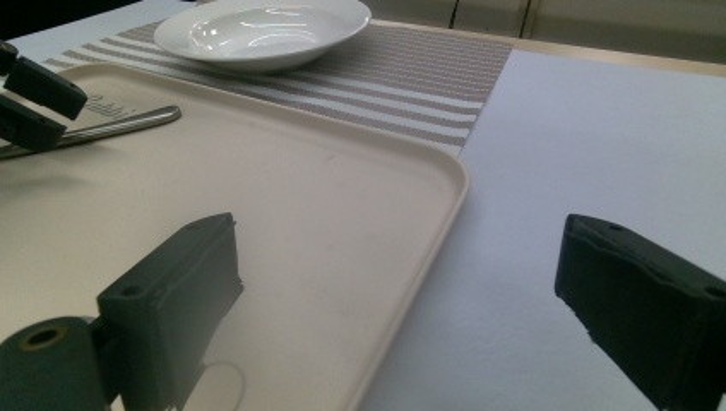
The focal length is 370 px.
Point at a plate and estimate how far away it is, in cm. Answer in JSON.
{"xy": [255, 36], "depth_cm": 41.2}
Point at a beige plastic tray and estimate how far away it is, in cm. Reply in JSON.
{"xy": [341, 194], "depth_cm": 21.5}
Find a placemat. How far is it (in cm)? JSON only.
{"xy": [404, 81], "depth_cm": 32.3}
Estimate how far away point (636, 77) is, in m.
0.321
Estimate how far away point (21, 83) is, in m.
0.234
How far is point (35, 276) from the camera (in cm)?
17.8
